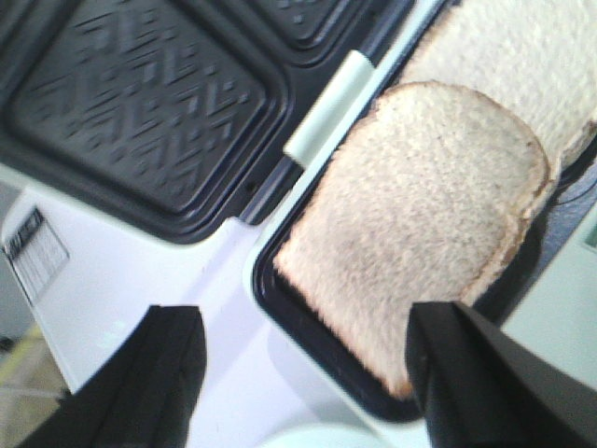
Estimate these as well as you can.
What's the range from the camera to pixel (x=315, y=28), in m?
0.266 m
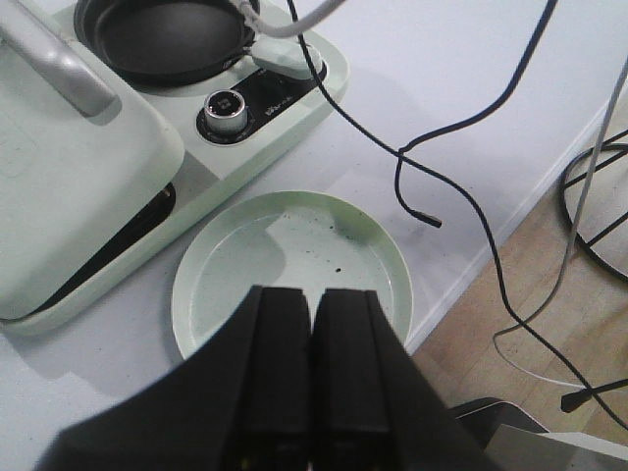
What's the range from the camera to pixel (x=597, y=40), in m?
0.562 m
